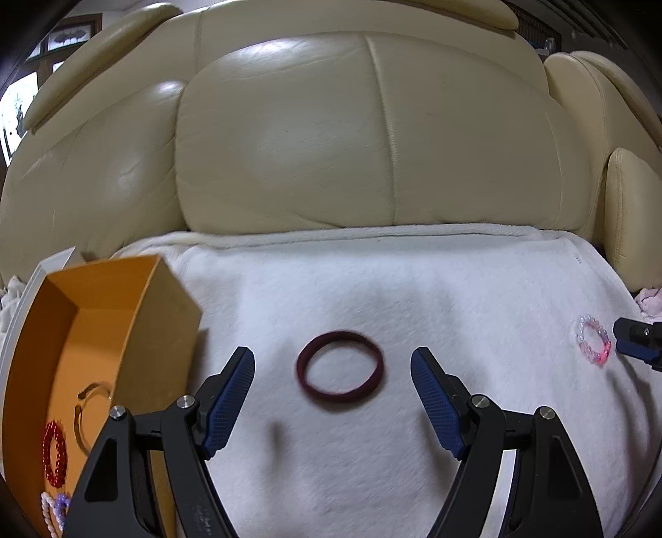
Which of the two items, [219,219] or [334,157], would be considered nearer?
[334,157]

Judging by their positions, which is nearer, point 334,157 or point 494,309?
point 494,309

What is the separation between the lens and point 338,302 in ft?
0.619

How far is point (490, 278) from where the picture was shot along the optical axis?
0.200 metres

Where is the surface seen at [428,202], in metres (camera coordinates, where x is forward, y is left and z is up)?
(0.234, -0.099, 0.082)

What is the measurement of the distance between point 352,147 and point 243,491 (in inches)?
10.85

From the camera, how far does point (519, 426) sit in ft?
0.192

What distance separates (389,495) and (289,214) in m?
0.241

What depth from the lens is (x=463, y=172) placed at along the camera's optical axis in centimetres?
22.1

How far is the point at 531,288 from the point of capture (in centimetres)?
19.0

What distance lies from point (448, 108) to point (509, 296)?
200 mm

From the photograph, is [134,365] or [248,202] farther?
[248,202]

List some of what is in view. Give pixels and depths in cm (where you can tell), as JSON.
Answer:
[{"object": "clear bangle", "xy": [85, 409]}, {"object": "white blanket", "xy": [414, 298], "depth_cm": 18.8}, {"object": "orange box", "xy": [103, 315]}, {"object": "red bead bracelet", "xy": [53, 452]}, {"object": "cream leather sofa", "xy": [314, 136], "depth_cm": 21.3}, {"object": "dark red band bracelet", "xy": [340, 365]}]

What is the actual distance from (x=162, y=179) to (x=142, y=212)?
50 millimetres

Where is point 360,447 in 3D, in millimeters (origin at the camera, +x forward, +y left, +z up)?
(117, -16, -89)

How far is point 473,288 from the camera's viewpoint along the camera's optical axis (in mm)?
192

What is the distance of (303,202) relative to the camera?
23.6 centimetres

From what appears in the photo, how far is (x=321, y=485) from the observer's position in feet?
0.337
